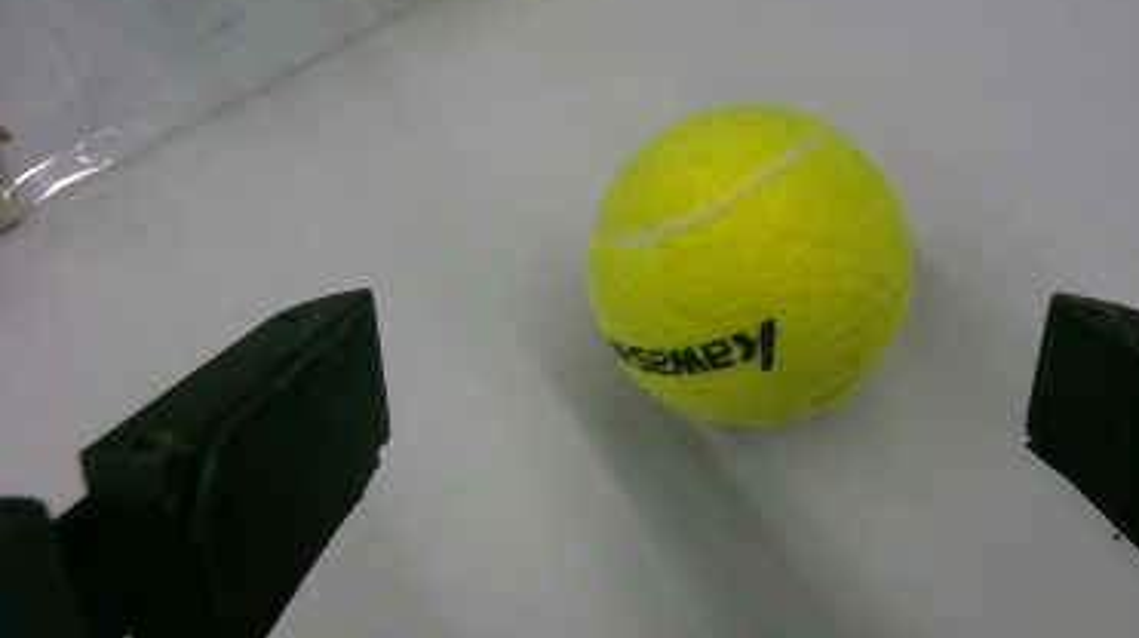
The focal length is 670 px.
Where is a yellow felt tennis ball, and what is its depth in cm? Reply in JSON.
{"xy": [753, 262], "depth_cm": 11.1}
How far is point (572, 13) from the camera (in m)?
0.22
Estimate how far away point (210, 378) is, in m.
0.07
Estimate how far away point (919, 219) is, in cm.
18.0
